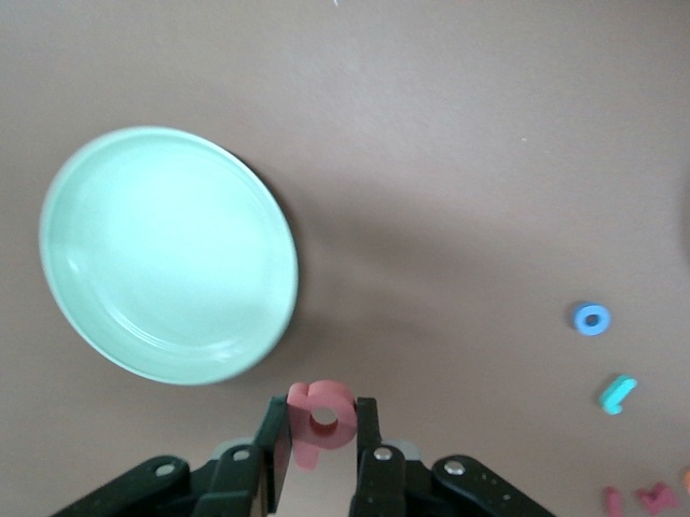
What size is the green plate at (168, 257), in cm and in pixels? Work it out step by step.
Real span ≈ 20.0 cm
Edge pixels: (70, 158), (266, 354)
Span in pixels = sqrt((266 - 70)^2 + (354 - 158)^2) = 277 px
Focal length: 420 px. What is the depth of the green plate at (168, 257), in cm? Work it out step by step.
Depth = focal length * real span / span in pixels = 420 * 20.0 / 277 = 30.3 cm
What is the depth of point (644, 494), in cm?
35.8
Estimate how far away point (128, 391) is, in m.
0.38
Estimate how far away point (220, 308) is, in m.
0.34
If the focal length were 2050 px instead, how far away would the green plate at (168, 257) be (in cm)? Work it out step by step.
Depth = focal length * real span / span in pixels = 2050 * 20.0 / 277 = 148.0 cm
